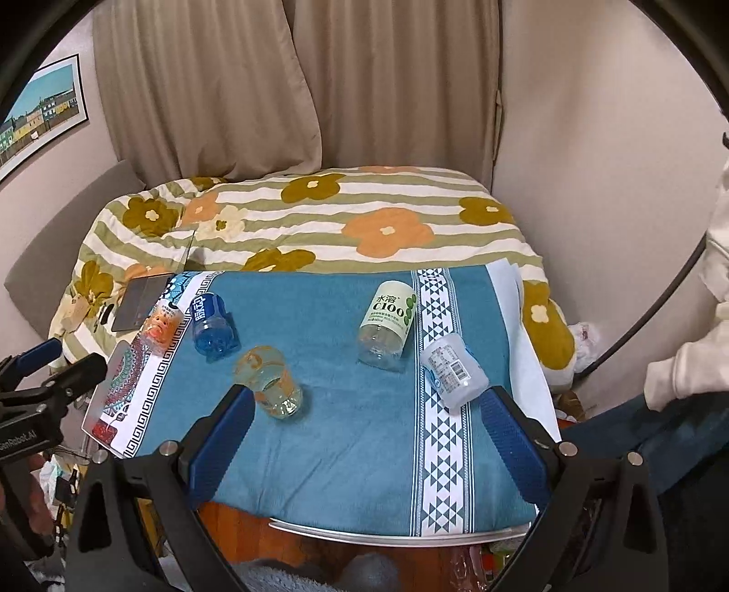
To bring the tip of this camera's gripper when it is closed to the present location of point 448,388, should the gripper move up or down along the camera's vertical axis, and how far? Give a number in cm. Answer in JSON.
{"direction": "down", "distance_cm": 4.9}

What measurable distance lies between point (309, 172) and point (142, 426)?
123.6 centimetres

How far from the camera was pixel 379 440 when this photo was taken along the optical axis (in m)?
0.298

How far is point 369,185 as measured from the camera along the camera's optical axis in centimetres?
106.4

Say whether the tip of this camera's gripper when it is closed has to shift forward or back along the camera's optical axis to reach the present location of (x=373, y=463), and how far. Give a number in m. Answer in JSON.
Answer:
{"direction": "forward", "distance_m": 0.150}

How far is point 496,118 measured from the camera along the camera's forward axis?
1014mm

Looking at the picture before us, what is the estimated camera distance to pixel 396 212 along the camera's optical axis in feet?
3.091

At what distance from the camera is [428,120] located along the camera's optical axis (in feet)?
3.783

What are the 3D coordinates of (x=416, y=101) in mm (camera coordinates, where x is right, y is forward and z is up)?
(253, 1077, 1029)

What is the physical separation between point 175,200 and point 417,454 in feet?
5.156

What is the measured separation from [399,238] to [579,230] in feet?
1.984

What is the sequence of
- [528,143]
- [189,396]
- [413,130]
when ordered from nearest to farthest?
[189,396] → [528,143] → [413,130]

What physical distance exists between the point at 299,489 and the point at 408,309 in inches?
10.19

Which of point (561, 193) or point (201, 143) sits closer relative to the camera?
point (561, 193)

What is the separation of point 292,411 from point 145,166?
1.787 m

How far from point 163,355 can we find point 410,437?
1.362ft

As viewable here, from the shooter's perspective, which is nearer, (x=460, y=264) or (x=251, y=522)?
(x=251, y=522)

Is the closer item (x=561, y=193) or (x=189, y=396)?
(x=189, y=396)

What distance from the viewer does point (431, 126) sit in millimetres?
1176

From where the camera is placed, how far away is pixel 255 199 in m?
1.084

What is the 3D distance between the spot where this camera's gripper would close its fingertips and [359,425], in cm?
20.8

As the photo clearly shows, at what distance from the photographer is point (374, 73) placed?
3.181ft

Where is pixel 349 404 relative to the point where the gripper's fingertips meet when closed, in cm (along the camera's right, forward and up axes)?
(-2.0, 20.1, -7.9)

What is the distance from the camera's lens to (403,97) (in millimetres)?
1063

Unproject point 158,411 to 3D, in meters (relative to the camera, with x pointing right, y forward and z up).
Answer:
(-0.314, 0.319, -0.154)

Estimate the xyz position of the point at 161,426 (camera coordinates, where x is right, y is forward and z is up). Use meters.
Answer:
(-0.298, 0.302, -0.171)

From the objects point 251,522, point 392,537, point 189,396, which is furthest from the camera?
point 189,396
